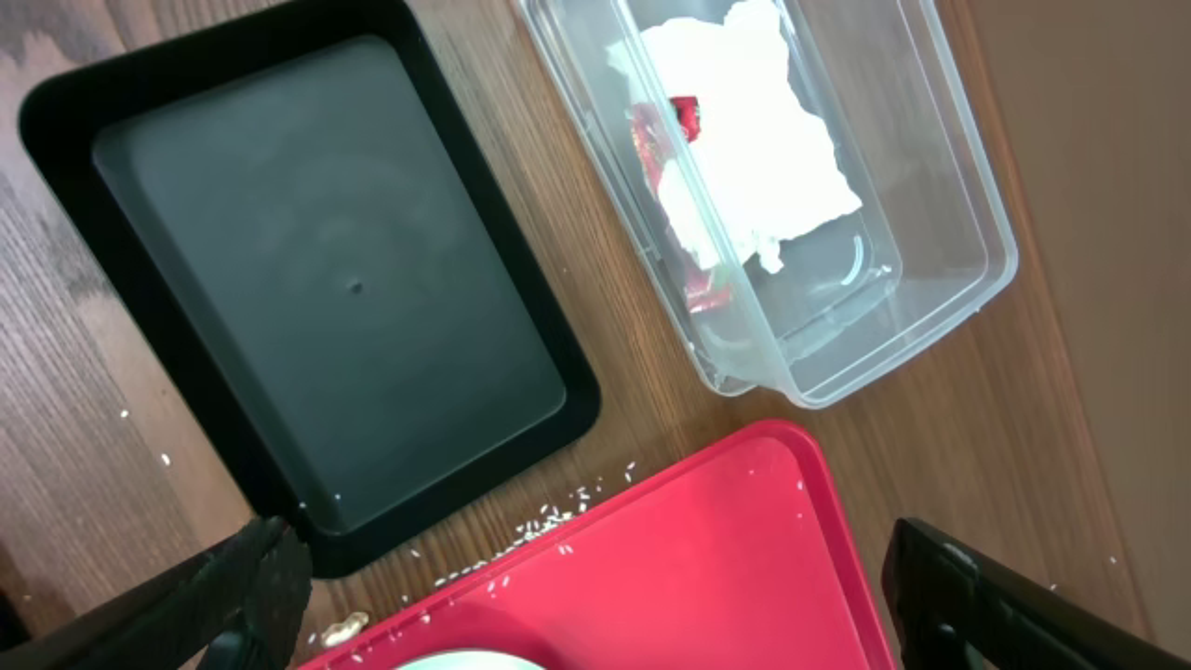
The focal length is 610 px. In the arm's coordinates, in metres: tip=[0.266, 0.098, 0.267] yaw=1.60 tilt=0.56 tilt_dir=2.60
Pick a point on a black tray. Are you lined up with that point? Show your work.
Black tray: at (257, 159)
Going straight down, the gripper lands at: (442, 394)
Gap right in the image: about -0.101 m
Gap up in the image: about 0.131 m
Image right, in the arm's axes = (cos(yaw), sin(yaw)) = (cos(1.60), sin(1.60)) = (-0.029, 1.000)
Image up, in the arm's axes = (-sin(yaw), cos(yaw)) = (-1.000, -0.029)
Move = gap right * image right + gap up * image up = -0.101 * (-0.029, 1.000) + 0.131 * (-1.000, -0.029) = (-0.128, -0.105) m
New position = tip + move = (0.266, 0.098) + (-0.128, -0.105) = (0.138, -0.007) m
Distance to move = sqrt((-0.128)^2 + (-0.105)^2) = 0.166 m
Lined up (within 0.02 m)? 0.166 >= 0.02, so no
